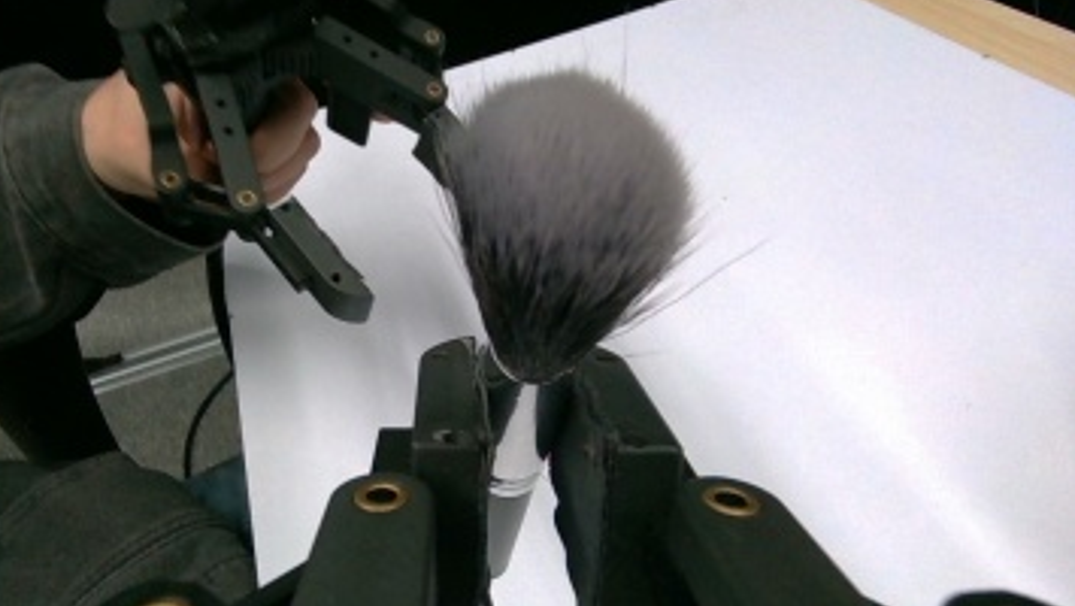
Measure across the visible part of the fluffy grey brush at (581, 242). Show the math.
True size ≈ 3.1 cm
Opposite edges: (538, 76), (606, 334)
Size in pixels = √((606 - 538)² + (334 - 76)²) = 267 px
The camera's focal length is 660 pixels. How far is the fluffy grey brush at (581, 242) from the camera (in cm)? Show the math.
Depth = focal length × true size / size in pixels = 660 × 3.1 / 267 = 7.7 cm
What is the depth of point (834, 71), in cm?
43.4
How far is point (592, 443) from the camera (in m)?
0.080
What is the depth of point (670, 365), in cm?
30.6
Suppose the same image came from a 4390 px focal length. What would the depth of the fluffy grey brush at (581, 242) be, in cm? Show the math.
Depth = focal length × true size / size in pixels = 4390 × 3.1 / 267 = 51.0 cm
